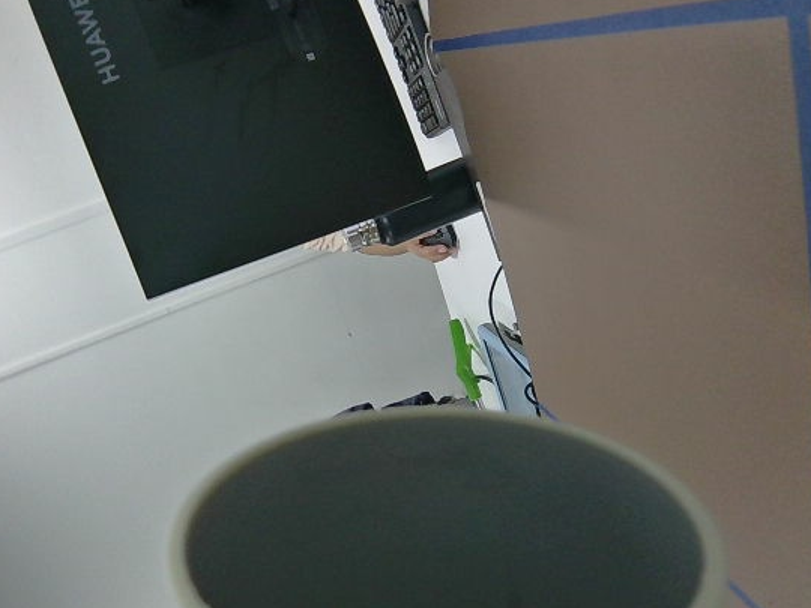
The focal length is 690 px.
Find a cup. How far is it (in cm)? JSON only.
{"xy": [421, 547], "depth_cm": 15.1}
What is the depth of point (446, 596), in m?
0.154
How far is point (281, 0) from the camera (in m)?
0.725
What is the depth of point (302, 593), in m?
0.140
